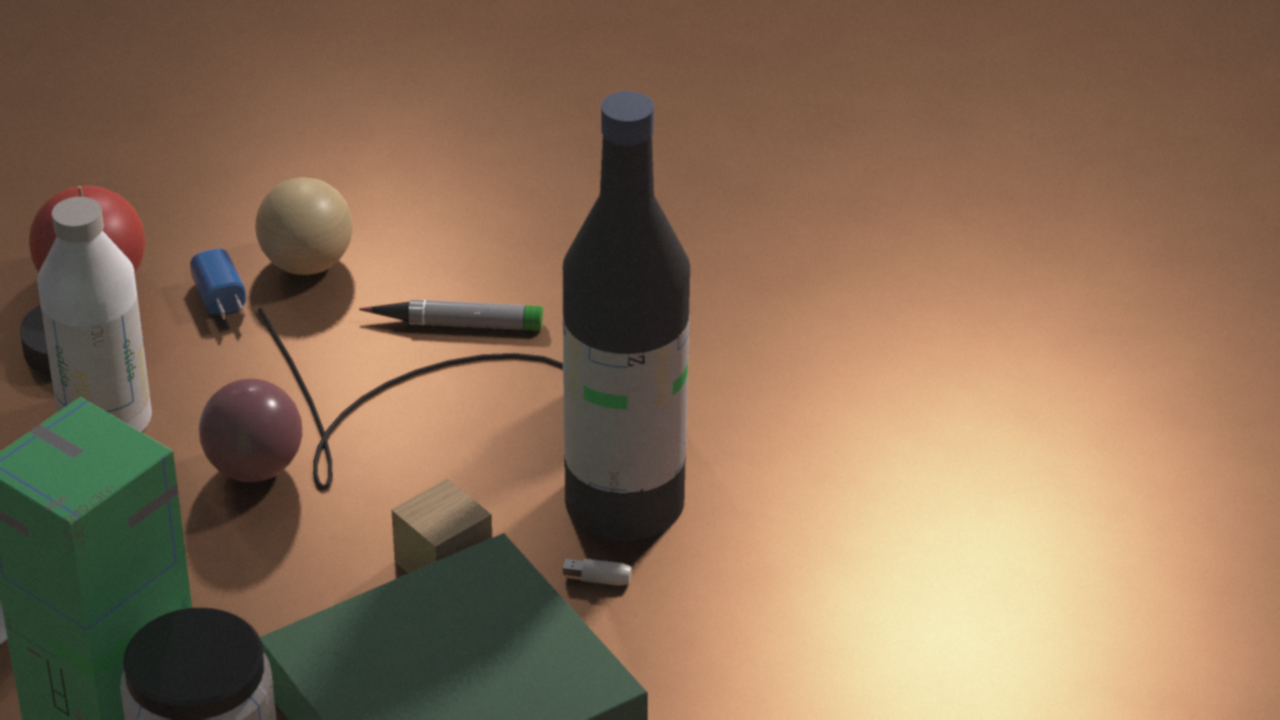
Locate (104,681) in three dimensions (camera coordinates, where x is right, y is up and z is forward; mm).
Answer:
(-291, -175, 1612)

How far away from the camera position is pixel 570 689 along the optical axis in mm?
1690

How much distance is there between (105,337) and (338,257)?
0.736 ft

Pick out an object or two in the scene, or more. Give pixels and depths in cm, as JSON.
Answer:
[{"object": "ball", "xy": [303, 226], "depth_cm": 200.5}, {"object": "bottle", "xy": [93, 317], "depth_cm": 184.4}]

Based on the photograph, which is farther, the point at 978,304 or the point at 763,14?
the point at 763,14

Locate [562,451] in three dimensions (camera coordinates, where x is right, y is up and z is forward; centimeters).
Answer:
(-5.0, -5.9, 191.0)

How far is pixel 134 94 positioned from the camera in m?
2.219

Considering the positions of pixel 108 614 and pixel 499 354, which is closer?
pixel 108 614

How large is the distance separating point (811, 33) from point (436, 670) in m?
0.772

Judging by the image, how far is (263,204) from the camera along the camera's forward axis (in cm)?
202.3

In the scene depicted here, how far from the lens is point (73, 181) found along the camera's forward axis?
6.997ft

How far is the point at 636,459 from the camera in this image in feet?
5.915

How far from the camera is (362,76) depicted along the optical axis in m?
2.240

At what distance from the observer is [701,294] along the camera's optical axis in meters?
2.037

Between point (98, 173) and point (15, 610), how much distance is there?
58.8 centimetres

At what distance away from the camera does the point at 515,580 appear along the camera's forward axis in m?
1.759

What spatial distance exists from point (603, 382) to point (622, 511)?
0.102 meters

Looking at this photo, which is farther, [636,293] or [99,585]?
[636,293]
